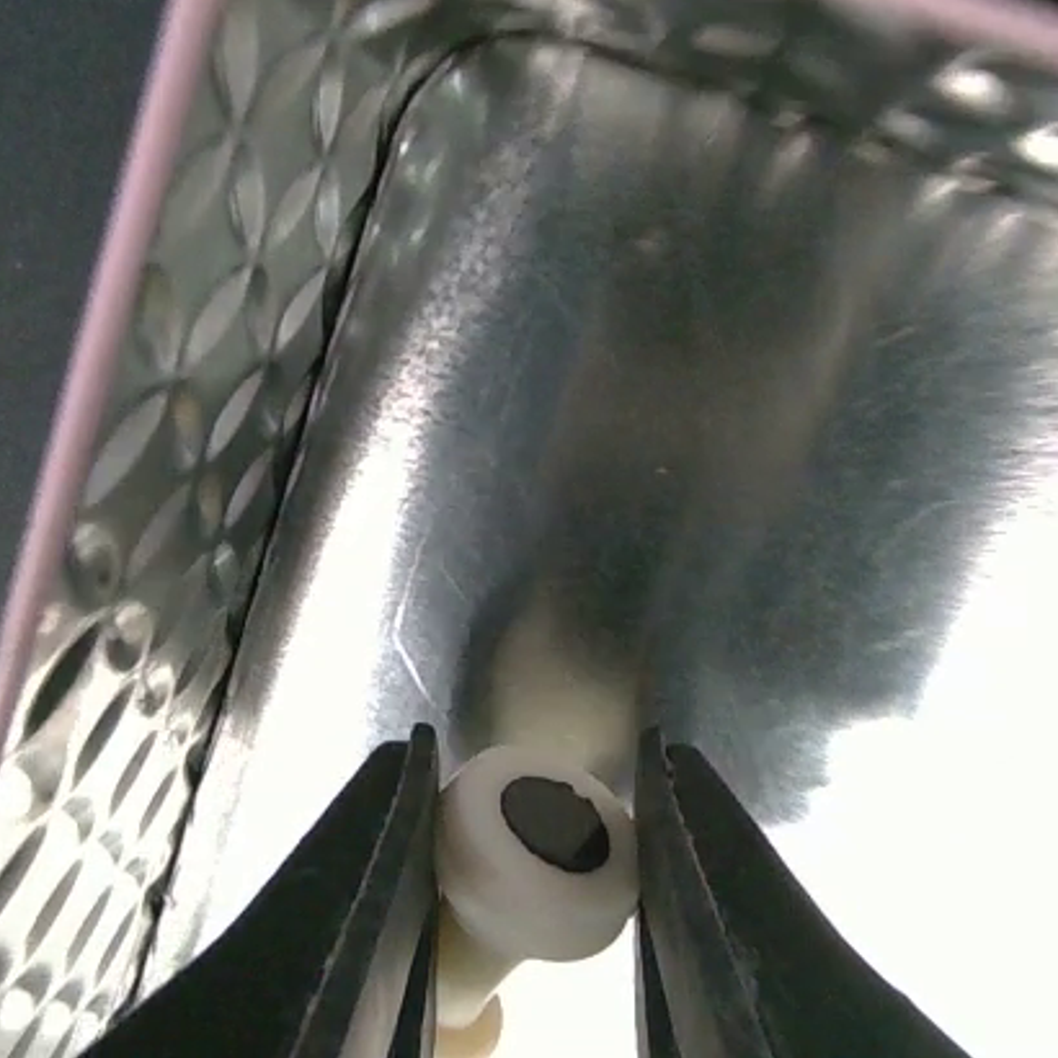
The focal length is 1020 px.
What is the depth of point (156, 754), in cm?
9.8
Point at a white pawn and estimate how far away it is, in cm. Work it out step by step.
Pixel: (535, 842)
Opposite edges: (445, 903), (636, 903)
Apparent size = 636 - 445 = 191 px
True size ≈ 1.6 cm
Distance from the camera = focal length · true size / apparent size = 1020 · 1.6 / 191 = 8.5 cm
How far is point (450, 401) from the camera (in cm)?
10.4
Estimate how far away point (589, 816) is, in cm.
9.3
